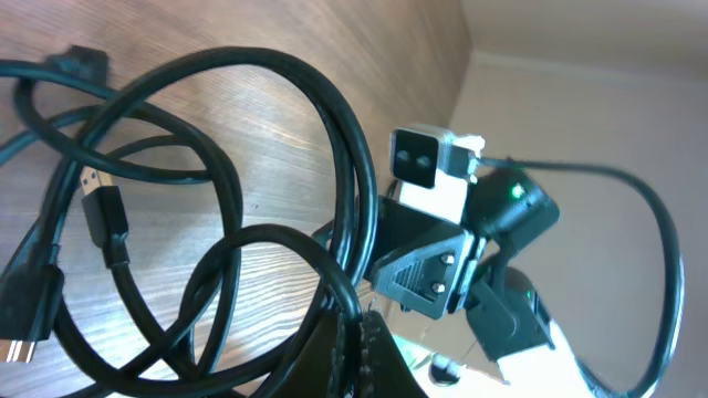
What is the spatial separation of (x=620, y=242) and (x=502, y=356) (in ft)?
2.036

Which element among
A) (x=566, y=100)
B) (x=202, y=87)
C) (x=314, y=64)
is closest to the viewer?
(x=202, y=87)

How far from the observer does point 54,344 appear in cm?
23.5

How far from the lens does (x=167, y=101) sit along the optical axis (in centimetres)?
25.2

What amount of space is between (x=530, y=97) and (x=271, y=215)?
0.734 meters

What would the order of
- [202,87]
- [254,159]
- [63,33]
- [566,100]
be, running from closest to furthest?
[63,33]
[202,87]
[254,159]
[566,100]

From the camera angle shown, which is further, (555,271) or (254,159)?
(555,271)

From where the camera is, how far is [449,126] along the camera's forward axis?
0.934 meters

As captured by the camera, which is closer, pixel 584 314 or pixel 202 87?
pixel 202 87

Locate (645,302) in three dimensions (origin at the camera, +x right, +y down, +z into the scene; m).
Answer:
(0.590, 0.208, 0.719)

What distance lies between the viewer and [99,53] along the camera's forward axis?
207mm

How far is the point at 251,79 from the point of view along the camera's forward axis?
31.3 cm

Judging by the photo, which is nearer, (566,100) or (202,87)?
(202,87)

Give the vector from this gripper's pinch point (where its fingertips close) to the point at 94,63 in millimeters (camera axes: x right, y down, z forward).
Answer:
(-149, -113, 110)

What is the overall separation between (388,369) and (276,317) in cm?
44.2

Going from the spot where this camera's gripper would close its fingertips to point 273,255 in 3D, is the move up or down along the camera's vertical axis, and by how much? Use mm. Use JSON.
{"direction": "down", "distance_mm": 32}

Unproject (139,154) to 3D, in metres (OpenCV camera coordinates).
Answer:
(-0.149, -0.032, 0.248)

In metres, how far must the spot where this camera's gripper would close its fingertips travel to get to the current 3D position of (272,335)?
0.423

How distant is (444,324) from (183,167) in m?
0.810

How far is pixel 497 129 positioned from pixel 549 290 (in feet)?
1.289

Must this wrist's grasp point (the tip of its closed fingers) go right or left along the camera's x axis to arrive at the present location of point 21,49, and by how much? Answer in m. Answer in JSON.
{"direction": "left", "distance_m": 0.165}

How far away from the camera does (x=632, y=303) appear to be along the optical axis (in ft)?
2.386

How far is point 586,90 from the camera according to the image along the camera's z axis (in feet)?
2.631

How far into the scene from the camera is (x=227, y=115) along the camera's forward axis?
301 millimetres

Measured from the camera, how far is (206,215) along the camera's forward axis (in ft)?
1.030

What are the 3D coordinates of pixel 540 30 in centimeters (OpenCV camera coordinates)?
(38.4, -35.1, 73.5)

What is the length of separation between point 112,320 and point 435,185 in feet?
0.852
